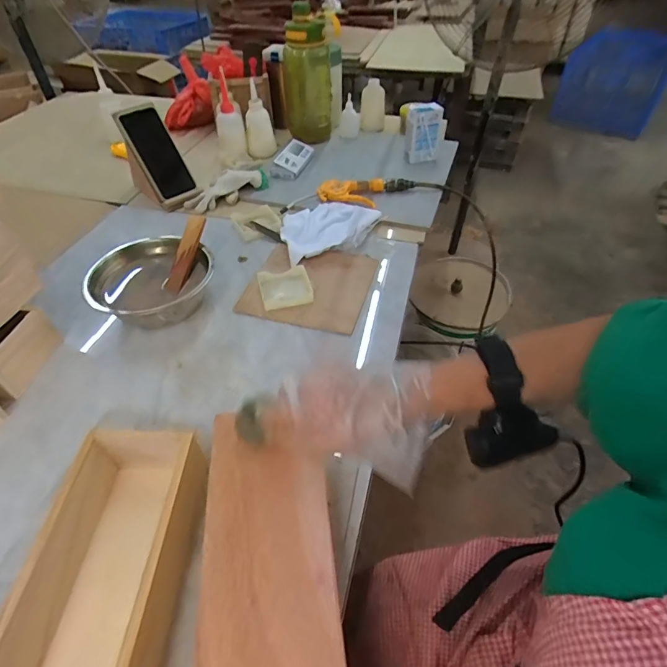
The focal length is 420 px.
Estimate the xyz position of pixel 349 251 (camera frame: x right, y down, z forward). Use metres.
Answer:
(0.027, -0.139, 0.705)

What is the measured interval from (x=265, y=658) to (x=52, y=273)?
28.60 inches

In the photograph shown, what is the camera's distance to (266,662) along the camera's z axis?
27.1cm

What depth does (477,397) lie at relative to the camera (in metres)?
0.343

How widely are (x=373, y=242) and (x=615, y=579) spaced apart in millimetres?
611

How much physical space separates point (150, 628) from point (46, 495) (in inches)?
7.19

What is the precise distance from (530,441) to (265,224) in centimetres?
59.8

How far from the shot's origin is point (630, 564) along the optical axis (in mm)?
205

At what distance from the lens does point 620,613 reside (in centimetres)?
19.7

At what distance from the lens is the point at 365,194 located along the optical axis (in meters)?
0.850

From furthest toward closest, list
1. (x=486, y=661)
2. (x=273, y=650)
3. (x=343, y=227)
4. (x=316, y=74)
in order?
1. (x=316, y=74)
2. (x=343, y=227)
3. (x=486, y=661)
4. (x=273, y=650)

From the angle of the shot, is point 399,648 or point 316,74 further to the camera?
point 316,74

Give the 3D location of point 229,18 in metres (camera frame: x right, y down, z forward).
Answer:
(-0.509, -1.533, 2.023)

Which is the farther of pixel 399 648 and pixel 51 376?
pixel 51 376

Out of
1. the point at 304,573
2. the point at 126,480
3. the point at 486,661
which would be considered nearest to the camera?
the point at 304,573

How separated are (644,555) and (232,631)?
0.828ft

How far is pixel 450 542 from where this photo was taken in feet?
3.622

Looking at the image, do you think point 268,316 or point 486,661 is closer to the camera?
point 486,661

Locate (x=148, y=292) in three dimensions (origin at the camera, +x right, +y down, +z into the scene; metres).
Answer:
(-0.261, -0.058, 0.586)

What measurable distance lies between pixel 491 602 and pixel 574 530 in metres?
0.176

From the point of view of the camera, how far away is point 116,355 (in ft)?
1.894

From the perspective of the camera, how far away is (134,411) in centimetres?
50.1

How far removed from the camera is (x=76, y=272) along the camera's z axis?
73.0 centimetres
